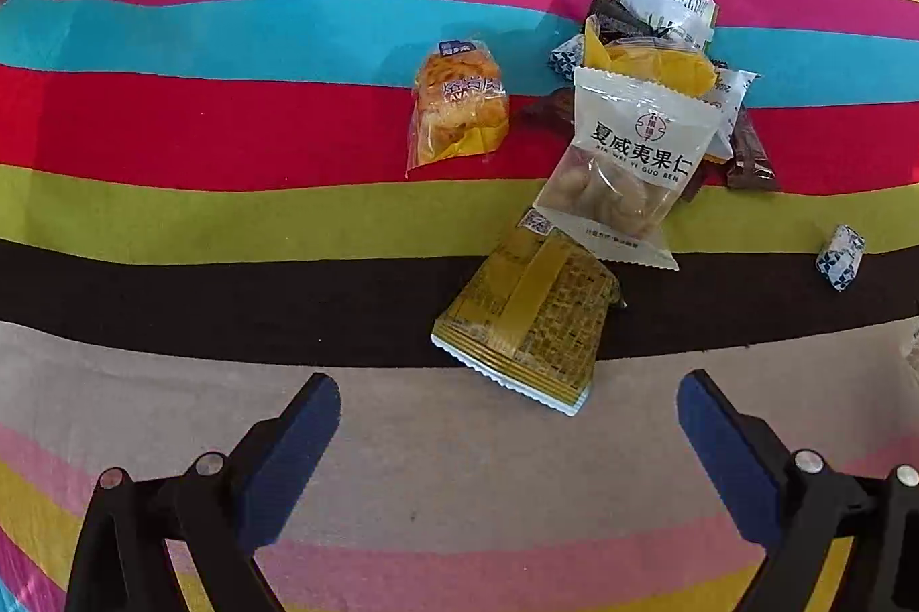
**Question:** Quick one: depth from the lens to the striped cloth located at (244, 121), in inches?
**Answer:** Roughly 6.9in.

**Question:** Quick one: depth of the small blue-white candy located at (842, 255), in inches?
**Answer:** Roughly 6.0in.

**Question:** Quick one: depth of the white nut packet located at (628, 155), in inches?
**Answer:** Roughly 6.2in.

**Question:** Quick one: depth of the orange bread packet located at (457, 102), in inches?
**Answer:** Roughly 6.3in.

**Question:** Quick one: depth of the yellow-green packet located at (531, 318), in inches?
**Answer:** Roughly 4.7in.

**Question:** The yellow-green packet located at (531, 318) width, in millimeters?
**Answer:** Roughly 43mm.

